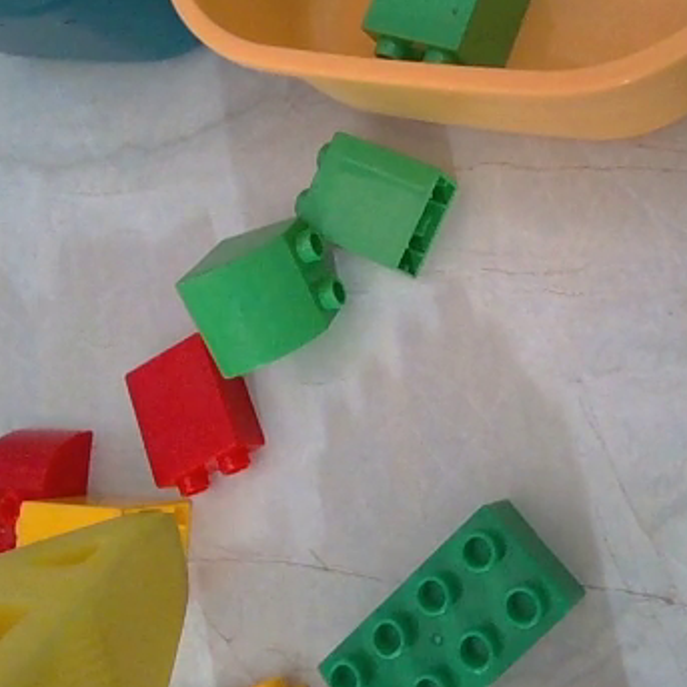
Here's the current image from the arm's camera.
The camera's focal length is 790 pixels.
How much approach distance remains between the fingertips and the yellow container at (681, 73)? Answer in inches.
3.9
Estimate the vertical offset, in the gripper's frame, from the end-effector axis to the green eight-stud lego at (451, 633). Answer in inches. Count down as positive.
3.8
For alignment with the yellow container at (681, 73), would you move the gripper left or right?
right
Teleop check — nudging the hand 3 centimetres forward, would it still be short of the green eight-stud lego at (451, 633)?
Yep
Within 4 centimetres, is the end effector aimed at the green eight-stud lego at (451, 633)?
Nope
